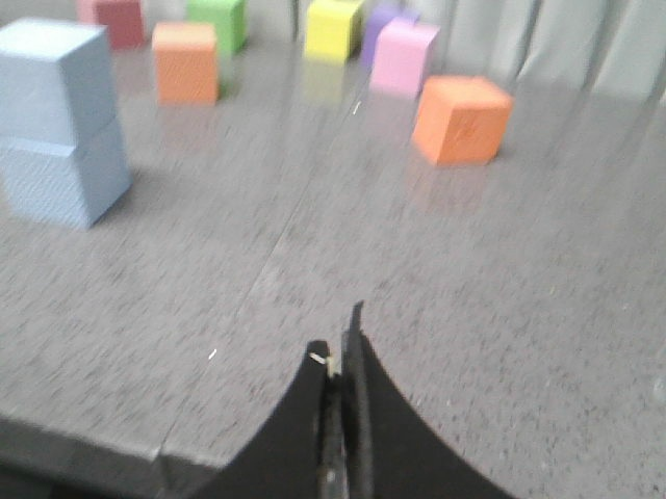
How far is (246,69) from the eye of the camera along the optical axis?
0.65m

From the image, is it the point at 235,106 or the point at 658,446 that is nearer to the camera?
the point at 658,446

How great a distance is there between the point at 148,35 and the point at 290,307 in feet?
1.83

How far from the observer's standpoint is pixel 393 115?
579mm

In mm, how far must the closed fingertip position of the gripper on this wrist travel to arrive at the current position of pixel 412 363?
187

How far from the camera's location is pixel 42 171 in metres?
0.34

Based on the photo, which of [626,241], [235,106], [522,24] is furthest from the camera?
[522,24]

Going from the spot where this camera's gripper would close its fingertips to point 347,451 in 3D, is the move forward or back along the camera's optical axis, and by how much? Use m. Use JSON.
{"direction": "back", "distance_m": 0.017}

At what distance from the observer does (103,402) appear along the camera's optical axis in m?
0.26

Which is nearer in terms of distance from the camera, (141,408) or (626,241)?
(141,408)

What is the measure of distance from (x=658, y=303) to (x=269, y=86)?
1.490ft

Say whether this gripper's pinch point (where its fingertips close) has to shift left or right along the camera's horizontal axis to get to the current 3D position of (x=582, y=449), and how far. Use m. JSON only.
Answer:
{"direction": "right", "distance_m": 0.123}

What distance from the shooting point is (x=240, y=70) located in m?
0.65

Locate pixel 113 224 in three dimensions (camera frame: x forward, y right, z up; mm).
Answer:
(374, -157, 10)

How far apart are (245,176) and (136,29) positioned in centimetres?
34.3

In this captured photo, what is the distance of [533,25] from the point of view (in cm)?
67.7

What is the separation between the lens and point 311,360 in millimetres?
101

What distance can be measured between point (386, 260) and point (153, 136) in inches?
10.40

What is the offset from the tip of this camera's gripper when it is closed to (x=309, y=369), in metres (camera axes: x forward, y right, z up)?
(-0.020, -0.007, 0.007)

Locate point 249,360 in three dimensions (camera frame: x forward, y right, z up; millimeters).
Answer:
(285, -45, -68)

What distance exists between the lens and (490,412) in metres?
0.27

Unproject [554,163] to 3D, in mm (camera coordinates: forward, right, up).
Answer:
(520, 226, 74)

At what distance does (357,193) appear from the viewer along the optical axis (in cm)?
43.9

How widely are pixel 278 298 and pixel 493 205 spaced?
221 mm

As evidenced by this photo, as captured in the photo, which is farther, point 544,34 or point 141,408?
point 544,34

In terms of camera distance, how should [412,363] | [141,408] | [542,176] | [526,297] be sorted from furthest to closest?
[542,176], [526,297], [412,363], [141,408]

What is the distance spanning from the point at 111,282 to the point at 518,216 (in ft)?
1.05
